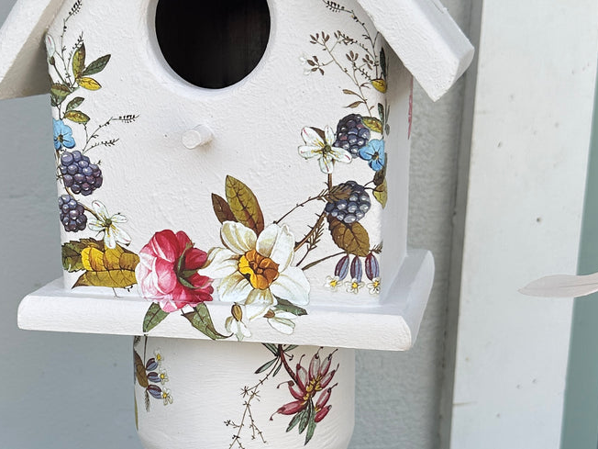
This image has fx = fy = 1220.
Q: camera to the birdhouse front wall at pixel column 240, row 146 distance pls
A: 47.1 centimetres
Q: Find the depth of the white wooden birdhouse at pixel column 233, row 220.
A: 47.8 centimetres
